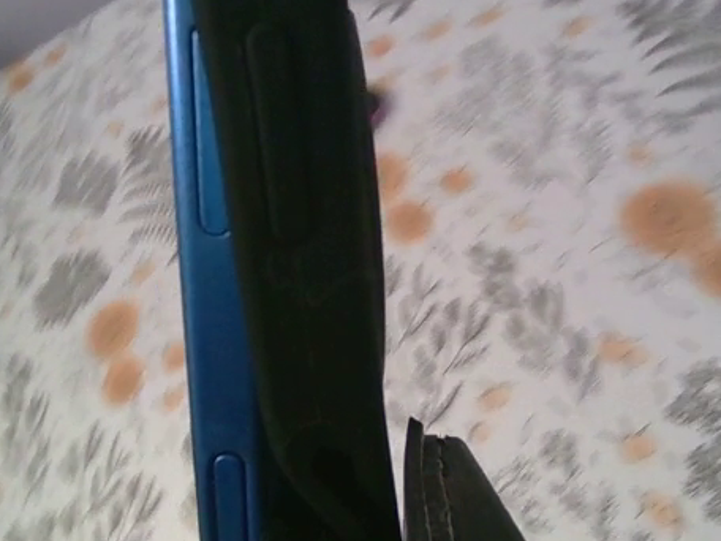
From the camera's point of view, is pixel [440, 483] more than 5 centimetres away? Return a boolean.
True
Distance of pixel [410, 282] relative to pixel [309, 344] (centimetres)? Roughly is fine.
About 33 centimetres
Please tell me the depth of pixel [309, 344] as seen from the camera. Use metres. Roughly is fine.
About 0.06 metres
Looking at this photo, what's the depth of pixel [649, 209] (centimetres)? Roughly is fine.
About 35 centimetres
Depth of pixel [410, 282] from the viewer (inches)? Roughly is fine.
About 15 inches
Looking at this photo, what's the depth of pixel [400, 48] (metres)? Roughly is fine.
About 0.47 metres
